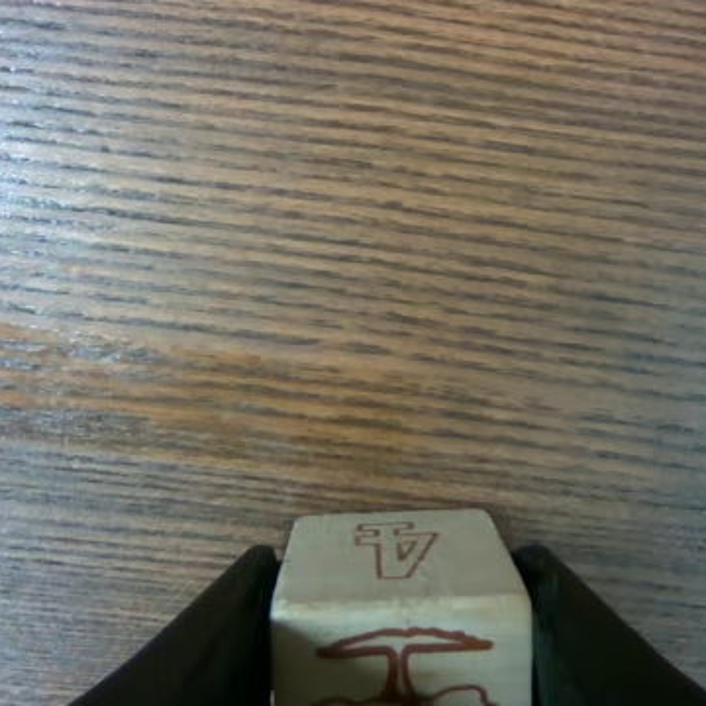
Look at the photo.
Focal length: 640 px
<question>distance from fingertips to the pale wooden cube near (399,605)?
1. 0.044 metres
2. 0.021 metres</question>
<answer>2</answer>
